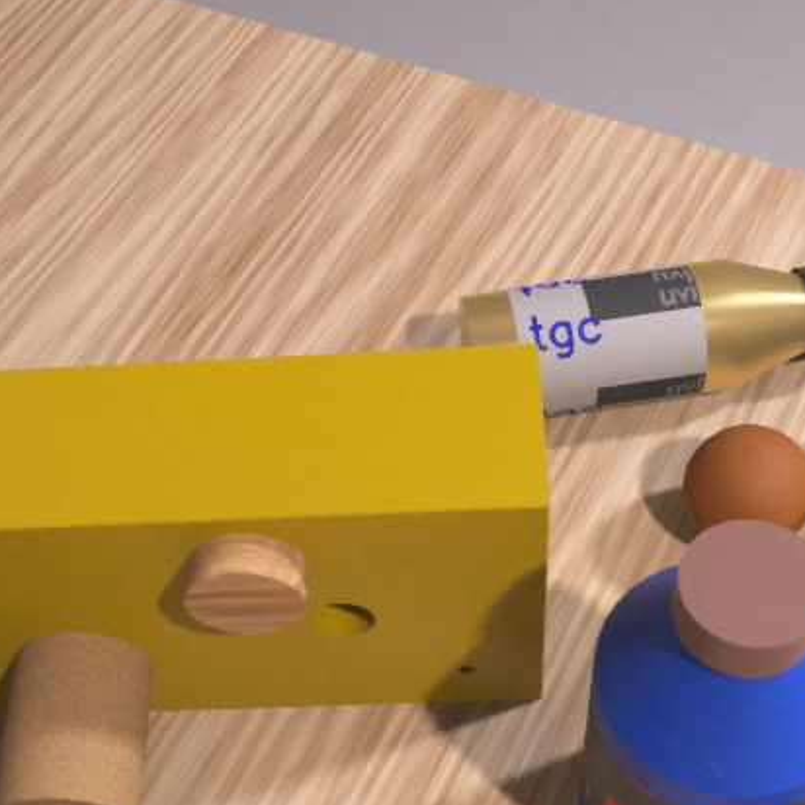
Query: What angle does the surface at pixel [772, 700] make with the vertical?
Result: 33°
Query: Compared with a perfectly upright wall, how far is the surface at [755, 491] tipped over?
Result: 53°
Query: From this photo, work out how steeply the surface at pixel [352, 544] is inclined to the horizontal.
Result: 90°
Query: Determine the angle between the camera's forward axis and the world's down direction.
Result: 38°
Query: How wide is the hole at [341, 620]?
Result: 18 mm
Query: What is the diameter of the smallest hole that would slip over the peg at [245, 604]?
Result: 30 mm
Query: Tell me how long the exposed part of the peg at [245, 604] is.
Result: 11 mm
